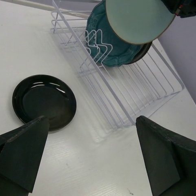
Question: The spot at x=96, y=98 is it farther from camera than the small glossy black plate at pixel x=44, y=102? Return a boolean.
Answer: True

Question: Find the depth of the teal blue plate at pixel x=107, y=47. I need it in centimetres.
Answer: 50.0 cm

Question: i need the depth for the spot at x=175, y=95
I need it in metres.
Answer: 0.703 m

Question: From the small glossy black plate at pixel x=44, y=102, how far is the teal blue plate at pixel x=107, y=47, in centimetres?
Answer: 25.8 cm

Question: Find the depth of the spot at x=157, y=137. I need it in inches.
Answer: 3.8 in

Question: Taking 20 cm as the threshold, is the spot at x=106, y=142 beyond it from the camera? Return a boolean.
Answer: True

